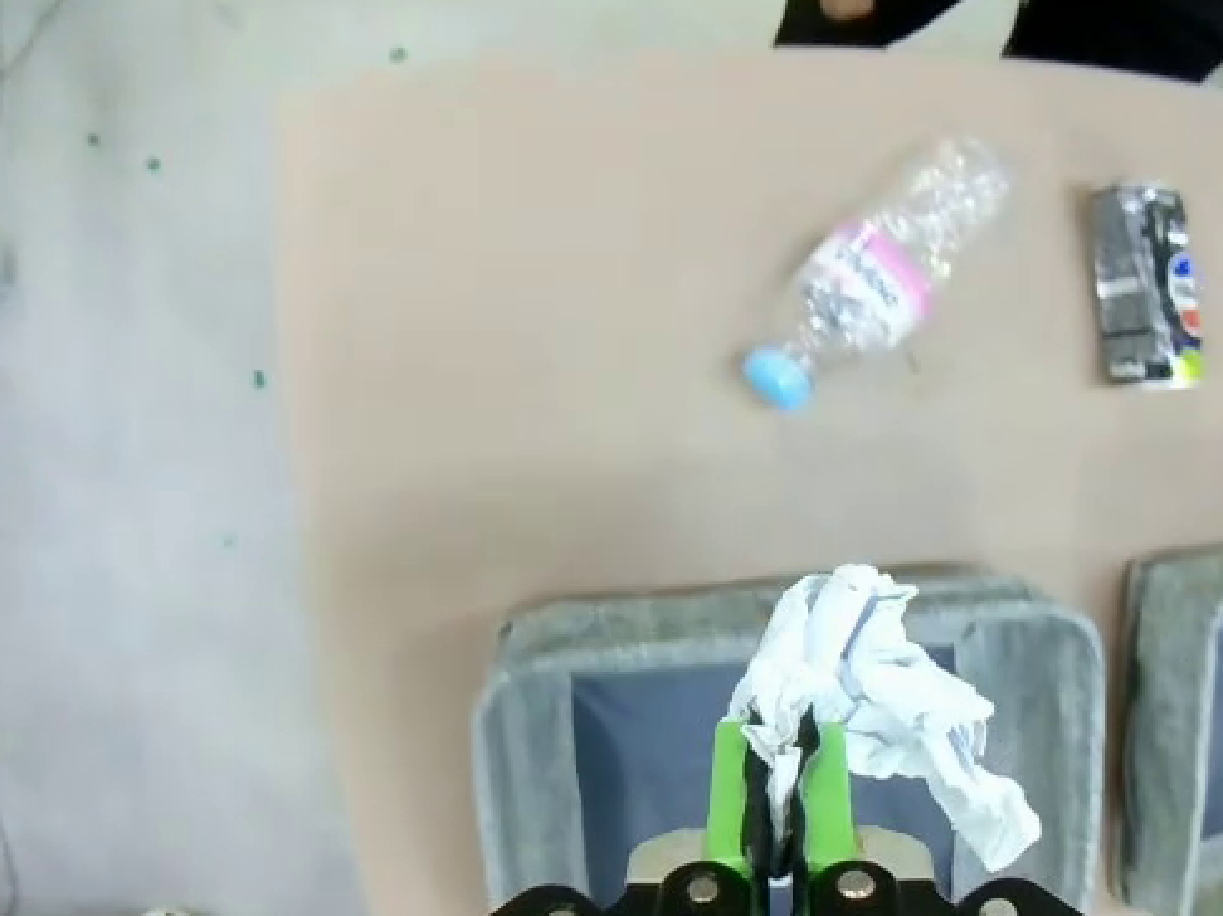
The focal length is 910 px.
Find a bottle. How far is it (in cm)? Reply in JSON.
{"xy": [864, 290], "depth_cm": 40.0}
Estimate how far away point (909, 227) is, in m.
0.407
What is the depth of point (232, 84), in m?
1.158
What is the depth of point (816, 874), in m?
0.110
